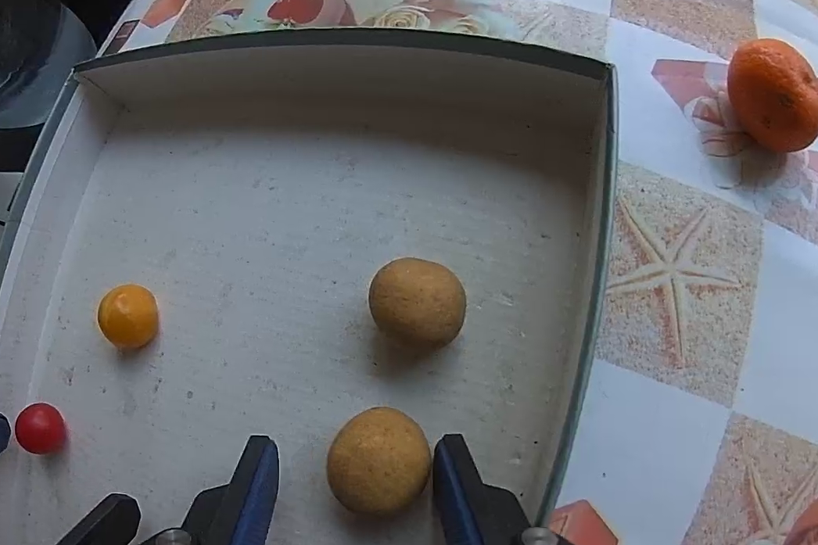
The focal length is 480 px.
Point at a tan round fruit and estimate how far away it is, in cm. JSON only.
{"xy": [380, 453], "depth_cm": 11.4}
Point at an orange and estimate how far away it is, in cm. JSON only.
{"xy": [128, 308], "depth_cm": 14.6}
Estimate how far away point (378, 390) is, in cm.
13.6
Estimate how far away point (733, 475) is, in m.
0.104
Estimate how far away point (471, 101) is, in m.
0.133
